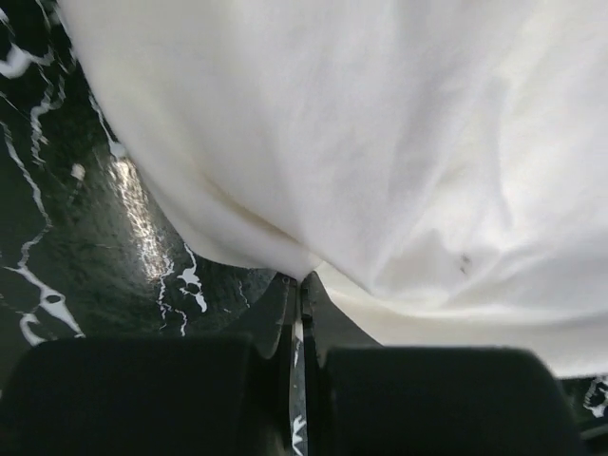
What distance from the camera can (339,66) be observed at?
14.8cm

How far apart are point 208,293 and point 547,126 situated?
0.188 meters

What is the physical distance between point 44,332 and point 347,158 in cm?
17.3

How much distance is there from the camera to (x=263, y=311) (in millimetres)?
98

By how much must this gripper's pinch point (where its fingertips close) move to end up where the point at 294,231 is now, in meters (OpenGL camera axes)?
(-0.003, 0.019, -0.009)

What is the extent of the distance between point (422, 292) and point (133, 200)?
148 mm

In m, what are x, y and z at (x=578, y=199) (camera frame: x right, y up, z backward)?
(0.138, 0.016, -0.185)

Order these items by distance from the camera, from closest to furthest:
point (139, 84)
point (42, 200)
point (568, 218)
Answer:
point (139, 84)
point (42, 200)
point (568, 218)

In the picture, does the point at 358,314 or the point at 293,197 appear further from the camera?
the point at 358,314

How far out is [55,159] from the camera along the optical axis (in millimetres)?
163

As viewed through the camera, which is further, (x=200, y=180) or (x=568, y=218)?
(x=568, y=218)

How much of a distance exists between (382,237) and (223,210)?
2.81 inches

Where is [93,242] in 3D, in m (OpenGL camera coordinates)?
(-0.102, -0.005, -0.177)

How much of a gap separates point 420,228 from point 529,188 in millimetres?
61

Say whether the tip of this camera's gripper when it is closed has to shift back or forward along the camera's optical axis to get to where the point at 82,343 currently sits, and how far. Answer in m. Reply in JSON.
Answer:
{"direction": "back", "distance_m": 0.116}

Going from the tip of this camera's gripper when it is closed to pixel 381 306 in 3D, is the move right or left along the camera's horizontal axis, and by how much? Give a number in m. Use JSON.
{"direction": "right", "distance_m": 0.040}

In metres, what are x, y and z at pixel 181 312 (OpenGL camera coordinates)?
(-0.066, -0.043, -0.197)

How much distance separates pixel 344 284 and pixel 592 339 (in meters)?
0.146

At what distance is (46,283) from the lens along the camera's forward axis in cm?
17.8

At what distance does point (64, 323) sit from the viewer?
7.32 inches

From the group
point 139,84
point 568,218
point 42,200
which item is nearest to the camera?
point 139,84

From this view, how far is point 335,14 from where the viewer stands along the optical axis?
0.465ft

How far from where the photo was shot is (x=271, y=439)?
2.40 inches

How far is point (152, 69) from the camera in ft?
0.477

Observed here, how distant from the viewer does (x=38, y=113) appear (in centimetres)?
15.6

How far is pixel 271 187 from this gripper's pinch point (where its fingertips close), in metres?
0.040

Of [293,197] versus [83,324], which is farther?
[83,324]
